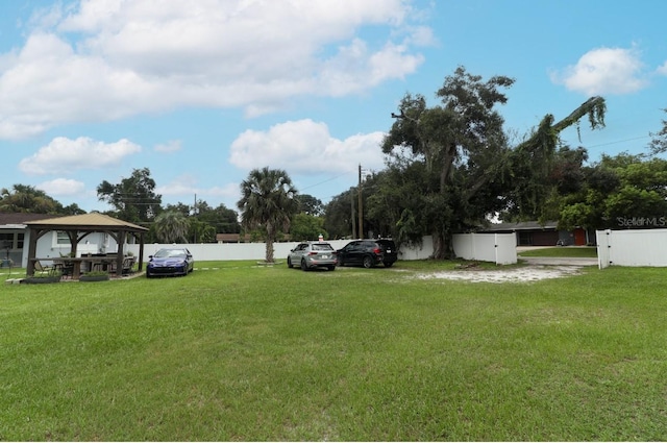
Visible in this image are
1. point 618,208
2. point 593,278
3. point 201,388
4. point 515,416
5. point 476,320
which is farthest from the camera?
point 618,208

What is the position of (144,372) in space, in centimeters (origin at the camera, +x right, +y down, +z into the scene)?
(-216, 173, 419)

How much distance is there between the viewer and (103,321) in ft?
21.7

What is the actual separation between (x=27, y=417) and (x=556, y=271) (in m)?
16.6

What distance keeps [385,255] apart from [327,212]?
32.8 m

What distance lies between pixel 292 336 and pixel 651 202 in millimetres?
28493

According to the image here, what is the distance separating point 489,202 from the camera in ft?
72.4

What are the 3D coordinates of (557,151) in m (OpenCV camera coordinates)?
(11.78, -3.68, 19.28)

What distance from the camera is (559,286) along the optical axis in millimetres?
10406

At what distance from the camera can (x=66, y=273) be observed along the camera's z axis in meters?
16.2

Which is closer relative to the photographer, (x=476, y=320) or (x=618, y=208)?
(x=476, y=320)

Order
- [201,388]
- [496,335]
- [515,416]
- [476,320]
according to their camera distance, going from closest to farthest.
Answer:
1. [515,416]
2. [201,388]
3. [496,335]
4. [476,320]

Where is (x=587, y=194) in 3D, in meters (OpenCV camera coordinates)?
(18.54, -1.98, 26.73)

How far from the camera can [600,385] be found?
366cm

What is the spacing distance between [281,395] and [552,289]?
895 centimetres

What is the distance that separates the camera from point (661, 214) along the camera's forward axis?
82.7 feet

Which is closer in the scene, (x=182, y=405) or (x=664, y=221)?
(x=182, y=405)

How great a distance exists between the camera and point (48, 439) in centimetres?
290

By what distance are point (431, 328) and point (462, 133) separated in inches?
707

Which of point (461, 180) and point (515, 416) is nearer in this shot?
point (515, 416)

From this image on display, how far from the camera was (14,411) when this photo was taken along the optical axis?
3301 mm

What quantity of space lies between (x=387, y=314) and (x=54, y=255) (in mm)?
26329

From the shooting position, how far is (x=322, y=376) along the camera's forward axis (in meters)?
3.97
